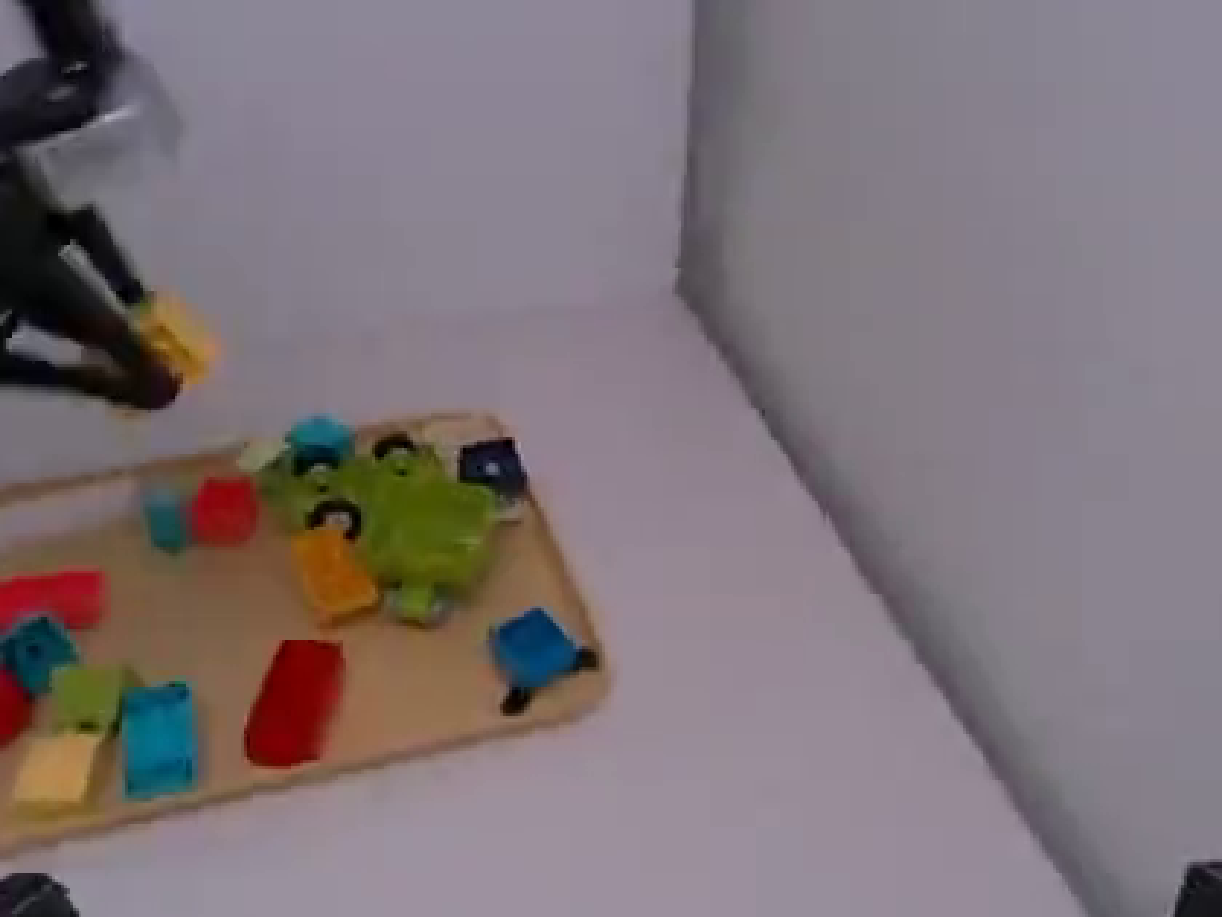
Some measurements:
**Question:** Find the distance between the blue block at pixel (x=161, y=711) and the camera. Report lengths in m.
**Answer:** I'd estimate 0.548 m.

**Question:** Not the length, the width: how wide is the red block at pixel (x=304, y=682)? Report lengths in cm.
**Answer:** Roughly 3.6 cm.

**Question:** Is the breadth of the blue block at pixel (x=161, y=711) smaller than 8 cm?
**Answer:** yes

